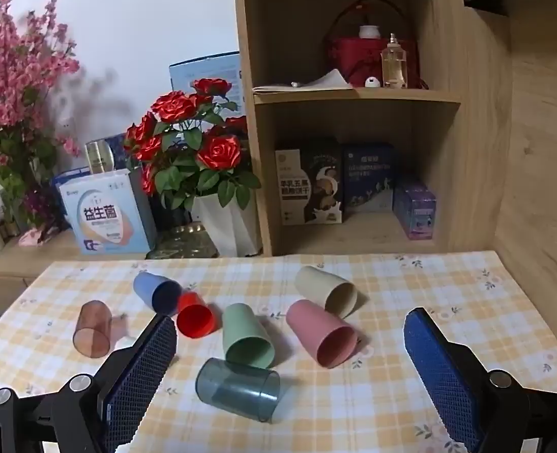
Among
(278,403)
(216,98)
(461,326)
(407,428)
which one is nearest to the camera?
(407,428)

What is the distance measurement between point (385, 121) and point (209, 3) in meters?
0.652

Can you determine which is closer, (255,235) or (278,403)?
(278,403)

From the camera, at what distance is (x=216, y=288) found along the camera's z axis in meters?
0.622

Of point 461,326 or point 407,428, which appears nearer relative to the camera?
point 407,428

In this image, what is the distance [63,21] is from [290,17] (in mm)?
877

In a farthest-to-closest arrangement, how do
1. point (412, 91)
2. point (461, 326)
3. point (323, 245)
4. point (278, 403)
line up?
point (323, 245)
point (412, 91)
point (461, 326)
point (278, 403)

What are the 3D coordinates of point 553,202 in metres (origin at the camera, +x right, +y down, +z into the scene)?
(0.480, -0.047, 0.394)

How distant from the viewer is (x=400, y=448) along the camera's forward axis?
28.3 cm

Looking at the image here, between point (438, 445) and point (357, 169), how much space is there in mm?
735

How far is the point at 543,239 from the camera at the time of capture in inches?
16.80

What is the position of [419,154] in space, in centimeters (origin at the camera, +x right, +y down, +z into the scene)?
(39.4, -20.3, 80.5)

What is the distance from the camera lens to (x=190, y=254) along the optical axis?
810 millimetres

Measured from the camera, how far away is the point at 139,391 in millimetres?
80

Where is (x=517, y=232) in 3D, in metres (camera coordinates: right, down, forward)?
(0.498, 0.010, 0.521)

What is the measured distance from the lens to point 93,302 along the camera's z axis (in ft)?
1.652

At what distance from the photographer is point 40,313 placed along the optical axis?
1.854 feet

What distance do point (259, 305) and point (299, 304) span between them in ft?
0.374

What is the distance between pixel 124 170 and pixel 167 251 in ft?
0.832

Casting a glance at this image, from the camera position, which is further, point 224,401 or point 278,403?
point 278,403

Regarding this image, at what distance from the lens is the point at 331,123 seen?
893 millimetres

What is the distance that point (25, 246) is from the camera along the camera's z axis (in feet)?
3.247

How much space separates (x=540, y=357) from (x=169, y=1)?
1.273 meters
